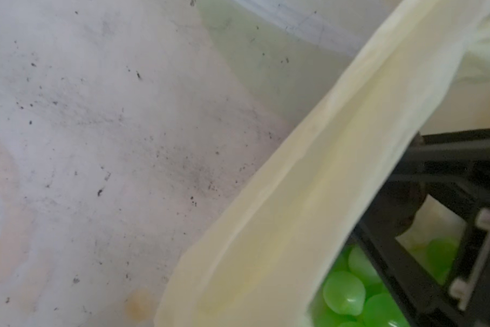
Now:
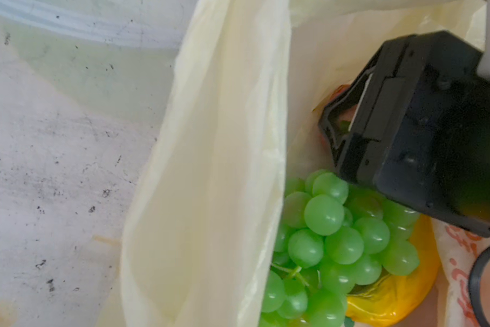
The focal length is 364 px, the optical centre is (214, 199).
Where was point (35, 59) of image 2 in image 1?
[216, 31]
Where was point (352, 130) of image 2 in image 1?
moved
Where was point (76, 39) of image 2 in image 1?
[259, 19]
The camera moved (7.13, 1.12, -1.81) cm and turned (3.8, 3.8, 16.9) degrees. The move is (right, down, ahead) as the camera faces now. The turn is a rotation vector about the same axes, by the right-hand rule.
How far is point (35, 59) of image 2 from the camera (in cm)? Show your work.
Match in image 1: (216, 31)
Lens distortion: small, but non-square pixels can throw off triangulation
Estimated depth ~ 21.5 cm
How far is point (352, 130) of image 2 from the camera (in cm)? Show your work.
Match in image 1: it moved, so can't triangulate
Estimated depth ~ 17.4 cm
